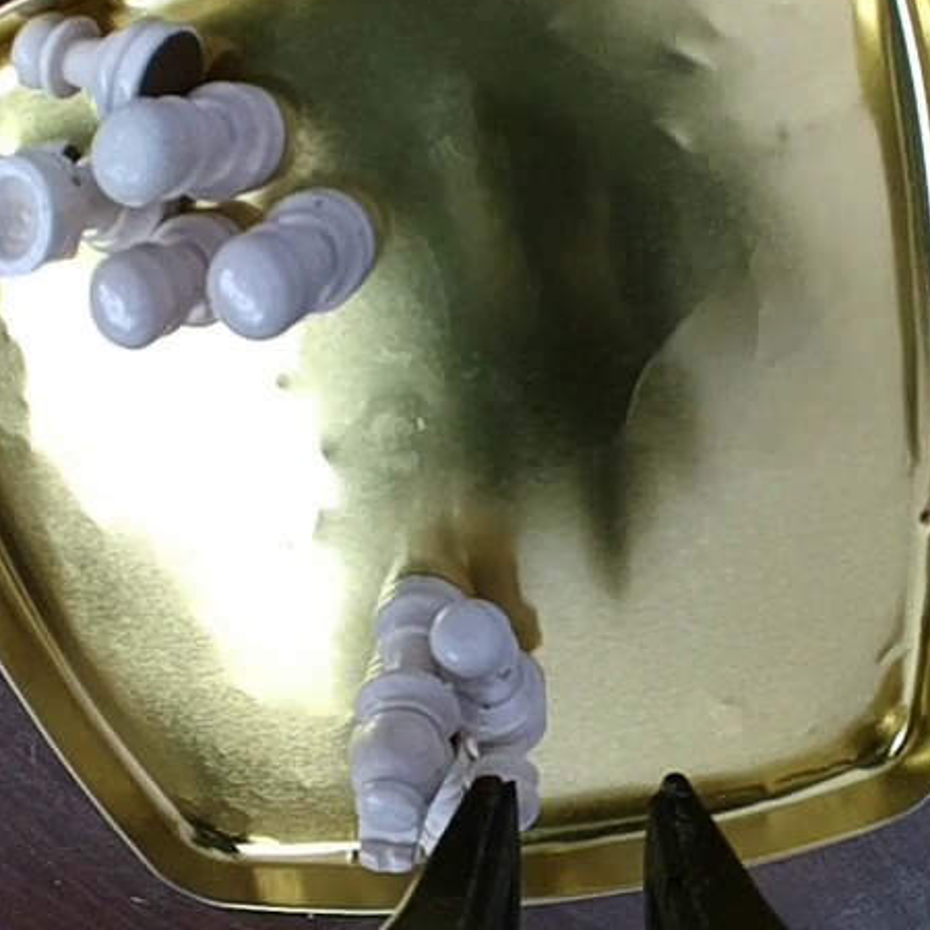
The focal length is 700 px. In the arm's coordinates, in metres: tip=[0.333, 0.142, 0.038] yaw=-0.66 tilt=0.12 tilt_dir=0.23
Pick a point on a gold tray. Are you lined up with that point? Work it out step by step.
Gold tray: at (664, 381)
Going straight down, the gripper lands at: (569, 689)
Gap right in the picture ≈ 0.015 m
Gap up in the picture ≈ 0.056 m
Picture right, in the arm's axes = (cos(yaw), sin(yaw)) = (cos(-0.66), sin(-0.66)) = (0.790, -0.613)
Picture up, in the arm's axes = (-sin(yaw), cos(yaw)) = (0.613, 0.790)
Move = gap right · picture right + gap up · picture up = 0.015 · (0.790, -0.613) + 0.056 · (0.613, 0.790) = (0.046, 0.035) m
New position = tip + move = (0.333, 0.142) + (0.046, 0.035) = (0.379, 0.177) m
Distance to move = √(0.046² + 0.035²) = 0.058 m
Lined up (within 0.02 m)? 0.058 ≥ 0.02, so no
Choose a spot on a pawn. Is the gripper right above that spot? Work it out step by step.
Pawn: at (300, 263)
Going straight down, the gripper lands at: (569, 689)
Gap right in the picture ≈ -0.029 m
Gap up in the picture ≈ 0.076 m
Picture right, in the arm's axes = (cos(yaw), sin(yaw)) = (cos(-0.66), sin(-0.66)) = (0.790, -0.613)
Picture up, in the arm's axes = (-sin(yaw), cos(yaw)) = (0.613, 0.790)
Move = gap right · picture right + gap up · picture up = -0.029 · (0.790, -0.613) + 0.076 · (0.613, 0.790) = (0.024, 0.078) m
New position = tip + move = (0.333, 0.142) + (0.024, 0.078) = (0.357, 0.220) m
Distance to move = √(0.024² + 0.078²) = 0.082 m
Lined up (within 0.02 m)? 0.082 ≥ 0.02, so no
